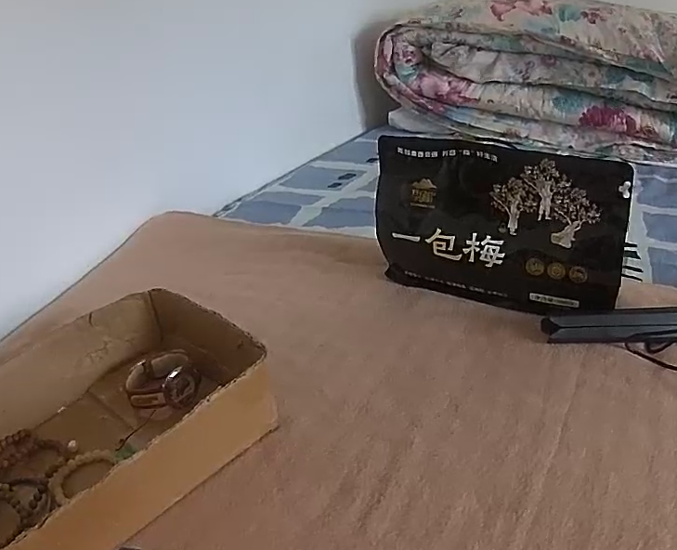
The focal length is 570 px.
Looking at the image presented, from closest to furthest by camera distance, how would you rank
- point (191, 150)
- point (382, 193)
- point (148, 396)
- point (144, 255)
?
point (148, 396)
point (382, 193)
point (144, 255)
point (191, 150)

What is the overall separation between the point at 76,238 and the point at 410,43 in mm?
795

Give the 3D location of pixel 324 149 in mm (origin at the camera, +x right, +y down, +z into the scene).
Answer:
(-31, -258, 1152)

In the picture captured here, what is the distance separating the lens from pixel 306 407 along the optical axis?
1.375ft

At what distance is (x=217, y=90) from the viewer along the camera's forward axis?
2.757 feet

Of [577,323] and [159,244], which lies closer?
[577,323]

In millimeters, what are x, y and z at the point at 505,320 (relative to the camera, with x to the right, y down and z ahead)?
(152, 40, 508)

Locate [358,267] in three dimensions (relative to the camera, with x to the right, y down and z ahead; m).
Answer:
(0.022, -0.009, 0.622)

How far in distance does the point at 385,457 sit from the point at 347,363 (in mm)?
112

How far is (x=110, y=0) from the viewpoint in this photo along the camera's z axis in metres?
0.62

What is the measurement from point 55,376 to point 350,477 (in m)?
0.26

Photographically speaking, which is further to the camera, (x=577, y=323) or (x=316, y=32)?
(x=316, y=32)

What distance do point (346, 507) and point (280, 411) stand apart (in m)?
0.11

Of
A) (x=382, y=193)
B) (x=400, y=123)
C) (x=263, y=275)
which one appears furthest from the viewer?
(x=400, y=123)

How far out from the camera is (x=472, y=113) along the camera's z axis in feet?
3.78

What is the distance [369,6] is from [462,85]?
297 mm

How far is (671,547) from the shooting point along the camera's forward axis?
269 millimetres

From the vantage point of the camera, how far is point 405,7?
1367 millimetres

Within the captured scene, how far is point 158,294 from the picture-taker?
0.47 metres

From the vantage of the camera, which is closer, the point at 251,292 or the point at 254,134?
the point at 251,292

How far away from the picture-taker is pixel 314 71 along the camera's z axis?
1067mm

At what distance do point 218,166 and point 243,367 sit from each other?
537 millimetres

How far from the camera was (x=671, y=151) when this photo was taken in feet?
3.30
